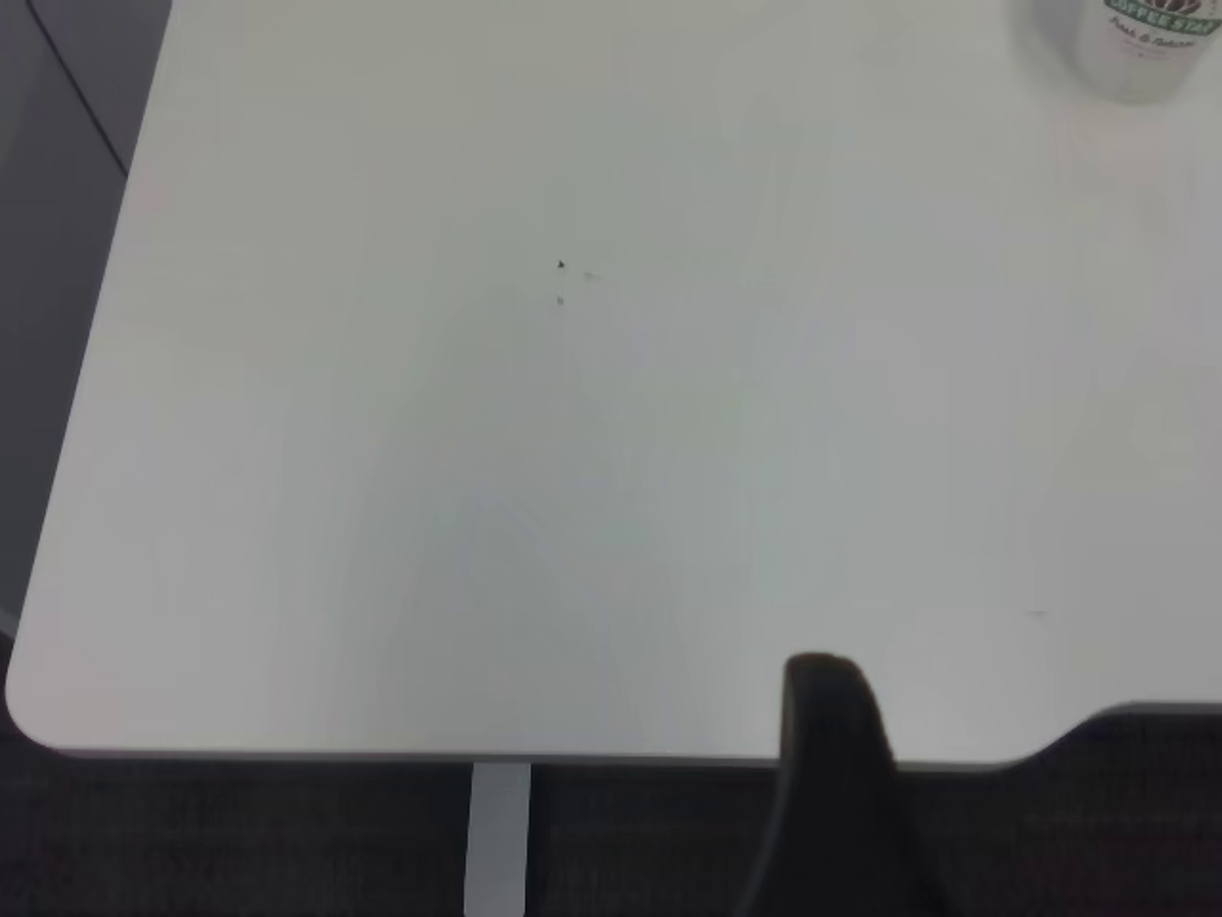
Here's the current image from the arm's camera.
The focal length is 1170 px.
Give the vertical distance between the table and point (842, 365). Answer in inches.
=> ~0.0 inches
